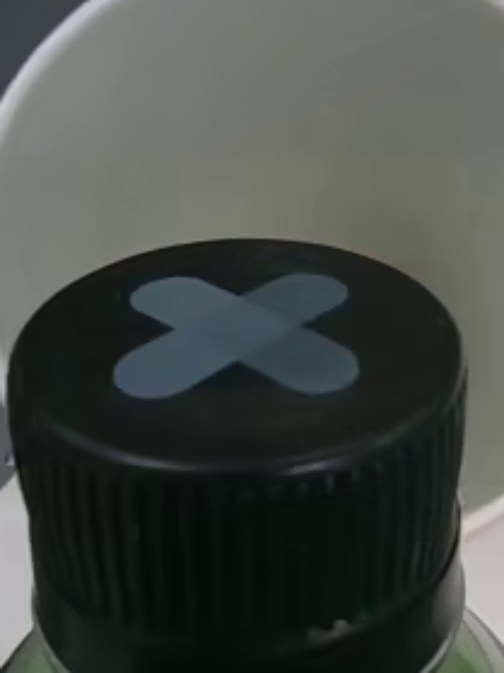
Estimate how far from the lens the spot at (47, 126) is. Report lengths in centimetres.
32.6
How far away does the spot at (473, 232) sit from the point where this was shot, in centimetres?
40.4
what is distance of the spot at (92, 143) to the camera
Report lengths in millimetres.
355
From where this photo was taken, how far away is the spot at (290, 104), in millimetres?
397
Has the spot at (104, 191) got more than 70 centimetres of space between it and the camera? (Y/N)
N
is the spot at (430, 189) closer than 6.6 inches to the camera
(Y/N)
N
